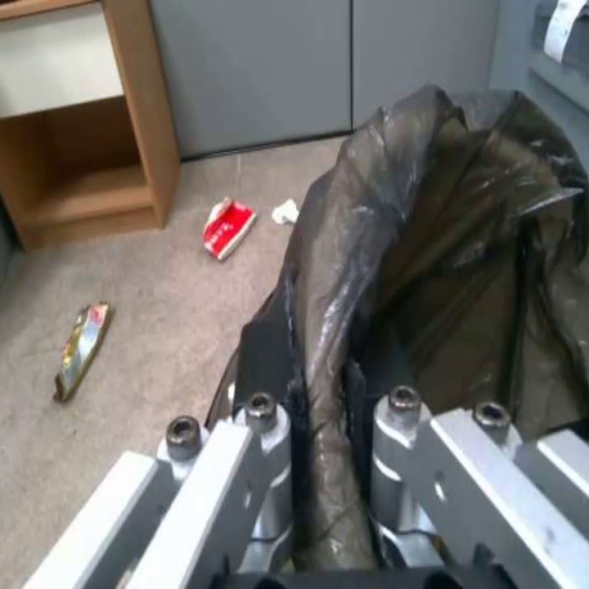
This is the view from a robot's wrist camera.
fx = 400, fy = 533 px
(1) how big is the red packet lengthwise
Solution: roughly 14.8 cm
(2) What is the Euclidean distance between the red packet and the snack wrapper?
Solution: roughly 40.2 cm
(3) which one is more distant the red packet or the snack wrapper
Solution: the red packet
